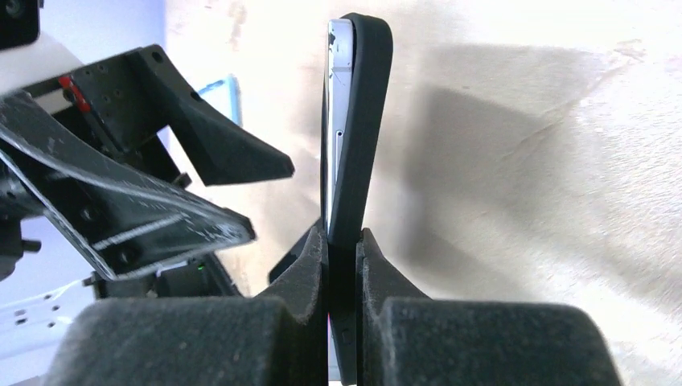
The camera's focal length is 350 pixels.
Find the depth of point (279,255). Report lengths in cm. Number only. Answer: 35.6
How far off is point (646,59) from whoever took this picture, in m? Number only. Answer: 0.118
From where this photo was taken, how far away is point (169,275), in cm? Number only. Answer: 48.8
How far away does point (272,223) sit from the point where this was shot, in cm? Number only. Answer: 35.6
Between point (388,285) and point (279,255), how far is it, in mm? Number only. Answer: 285
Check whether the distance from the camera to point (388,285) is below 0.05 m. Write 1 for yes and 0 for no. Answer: 0
